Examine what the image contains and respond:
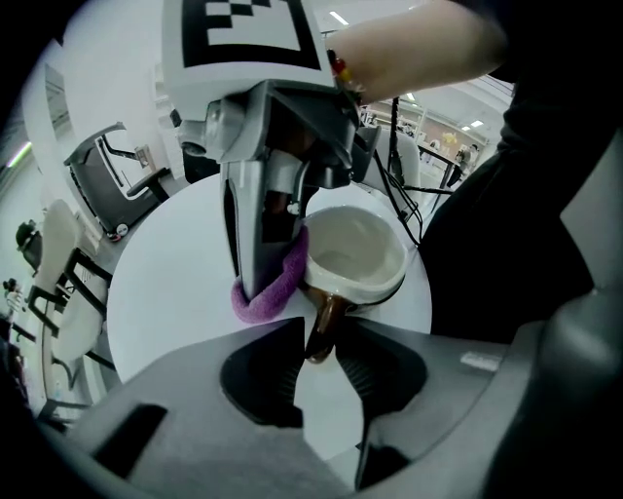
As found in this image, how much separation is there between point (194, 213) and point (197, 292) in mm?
163

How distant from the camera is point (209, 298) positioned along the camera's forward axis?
0.144m

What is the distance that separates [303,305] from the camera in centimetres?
16.0

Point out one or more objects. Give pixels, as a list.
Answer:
- purple cloth [273,293]
- brown handle [323,322]
- white mug [356,258]

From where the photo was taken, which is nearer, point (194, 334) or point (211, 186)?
point (194, 334)

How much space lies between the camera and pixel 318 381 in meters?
0.110

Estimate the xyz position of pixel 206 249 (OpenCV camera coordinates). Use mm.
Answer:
(-158, 5, 183)

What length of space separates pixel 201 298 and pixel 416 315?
26.8 centimetres

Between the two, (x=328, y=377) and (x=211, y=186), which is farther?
(x=211, y=186)

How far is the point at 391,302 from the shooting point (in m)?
0.170

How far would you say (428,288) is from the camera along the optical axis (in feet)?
0.614

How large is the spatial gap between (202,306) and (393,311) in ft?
0.750

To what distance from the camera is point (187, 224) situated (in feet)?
0.673

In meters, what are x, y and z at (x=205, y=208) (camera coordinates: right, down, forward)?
(-0.210, -0.073, 0.236)

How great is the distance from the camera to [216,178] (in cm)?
30.1

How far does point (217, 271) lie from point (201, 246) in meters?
0.058

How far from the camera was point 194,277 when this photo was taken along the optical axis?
0.155 meters

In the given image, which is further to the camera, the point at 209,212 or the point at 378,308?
the point at 209,212
